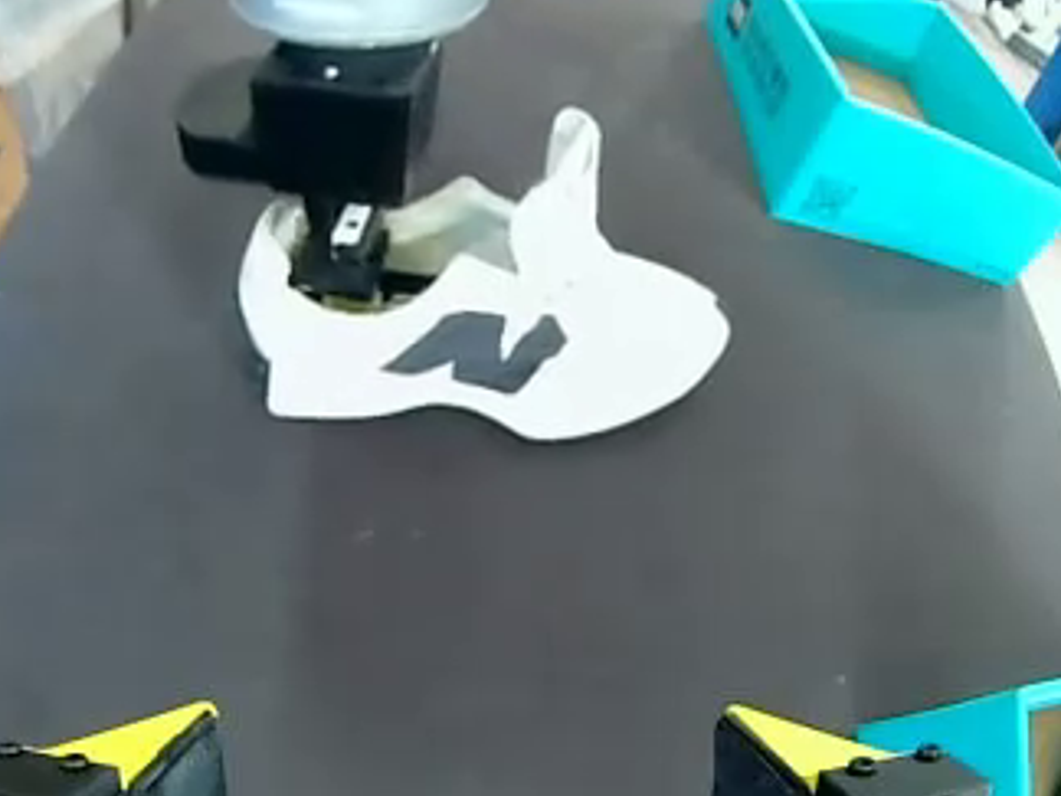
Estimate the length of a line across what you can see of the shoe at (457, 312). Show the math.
Actual size ≈ 22.4 cm
Opposite edges: (266, 375), (633, 255)
Size in pixels = √((633 - 266)² + (375 - 255)²) = 386 px
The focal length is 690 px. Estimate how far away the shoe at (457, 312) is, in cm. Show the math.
Distance = focal length × actual size / size in pixels = 690 × 22.4 / 386 = 40.0 cm
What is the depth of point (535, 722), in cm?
34.7
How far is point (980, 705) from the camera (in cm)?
25.3
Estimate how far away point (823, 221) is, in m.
0.514
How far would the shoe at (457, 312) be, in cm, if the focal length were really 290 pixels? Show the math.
Distance = focal length × actual size / size in pixels = 290 × 22.4 / 386 = 16.8 cm
